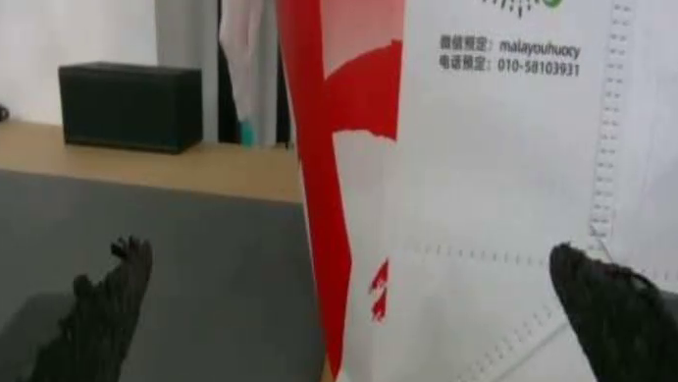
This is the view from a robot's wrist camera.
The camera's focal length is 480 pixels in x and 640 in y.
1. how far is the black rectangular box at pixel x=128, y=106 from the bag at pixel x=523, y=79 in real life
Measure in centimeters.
70.1cm
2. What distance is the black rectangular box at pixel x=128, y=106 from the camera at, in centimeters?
77.1cm
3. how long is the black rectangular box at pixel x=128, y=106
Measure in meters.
0.227m
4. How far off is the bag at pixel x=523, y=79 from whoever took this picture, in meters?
0.198m
